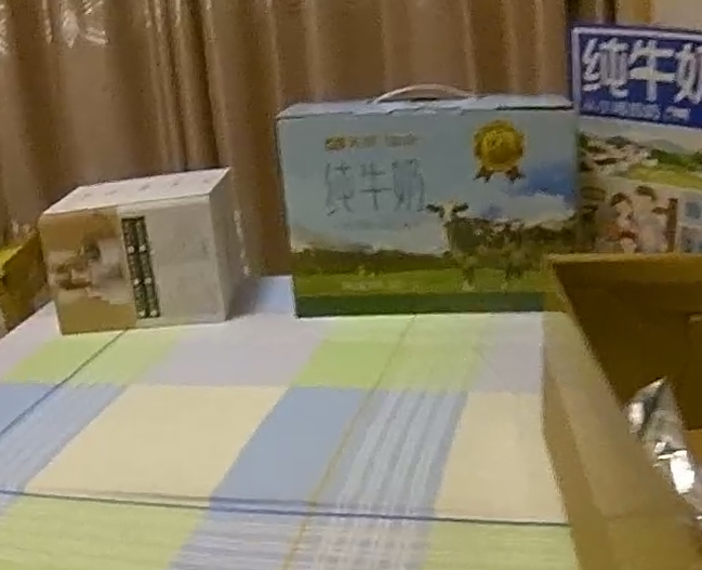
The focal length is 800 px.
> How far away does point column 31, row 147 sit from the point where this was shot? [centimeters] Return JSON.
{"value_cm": 180.5}
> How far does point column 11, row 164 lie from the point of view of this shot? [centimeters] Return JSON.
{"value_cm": 181.4}
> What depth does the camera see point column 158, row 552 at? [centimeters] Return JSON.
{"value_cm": 44.6}
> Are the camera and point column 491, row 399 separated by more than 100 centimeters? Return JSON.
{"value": false}
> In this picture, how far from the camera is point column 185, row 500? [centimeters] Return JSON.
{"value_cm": 49.8}
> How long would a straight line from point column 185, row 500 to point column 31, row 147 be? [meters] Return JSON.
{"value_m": 1.533}
